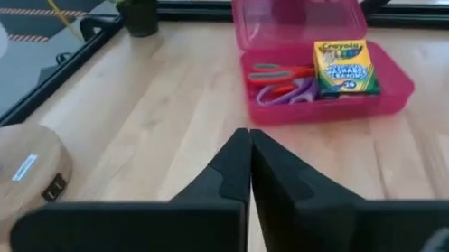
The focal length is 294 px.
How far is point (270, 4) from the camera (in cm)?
51.5
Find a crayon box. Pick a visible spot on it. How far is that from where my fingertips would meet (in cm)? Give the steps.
Where the fingertips would meet: at (250, 143), depth ≈ 11.0 cm
Crayon box: at (345, 69), depth ≈ 39.0 cm
Forward = object depth - fingertip depth = 39.0 - 11.0 = 28.0 cm
Right of the fingertips ≈ 15.3 cm
Down from the fingertips ≈ -5.0 cm
Distance = sqrt(forward^2 + right^2 + down^2) = sqrt(28.0^2 + 15.3^2 + (-5.0)^2) = 32.3 cm
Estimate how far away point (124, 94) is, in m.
0.466
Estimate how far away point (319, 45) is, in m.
0.421
